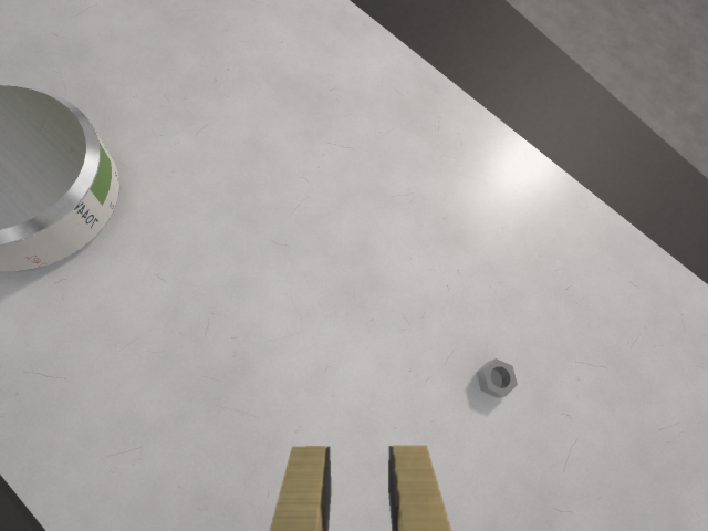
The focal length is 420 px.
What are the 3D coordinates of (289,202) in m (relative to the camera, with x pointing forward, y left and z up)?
(0.237, 0.036, 0.035)

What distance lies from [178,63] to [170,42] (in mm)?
18

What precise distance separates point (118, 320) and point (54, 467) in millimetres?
64

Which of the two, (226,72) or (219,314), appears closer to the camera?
(219,314)

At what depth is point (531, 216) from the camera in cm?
26.0

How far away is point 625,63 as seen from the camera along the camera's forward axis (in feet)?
5.253

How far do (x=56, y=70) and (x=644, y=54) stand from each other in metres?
2.029

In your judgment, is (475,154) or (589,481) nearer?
(589,481)

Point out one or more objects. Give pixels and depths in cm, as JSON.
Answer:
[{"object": "nut", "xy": [505, 374], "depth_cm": 21.4}, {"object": "can", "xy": [50, 179], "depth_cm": 18.3}]

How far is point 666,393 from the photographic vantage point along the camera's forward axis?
229 millimetres

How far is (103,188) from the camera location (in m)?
0.200

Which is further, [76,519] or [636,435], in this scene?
[636,435]

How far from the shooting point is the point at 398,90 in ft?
0.924

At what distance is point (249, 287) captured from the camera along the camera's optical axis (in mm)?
215

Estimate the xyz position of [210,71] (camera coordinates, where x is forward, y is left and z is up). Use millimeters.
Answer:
(263, 89, 120)

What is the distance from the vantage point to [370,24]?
301 mm

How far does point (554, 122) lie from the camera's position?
29.7 centimetres

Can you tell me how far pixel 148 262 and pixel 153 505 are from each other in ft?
0.356
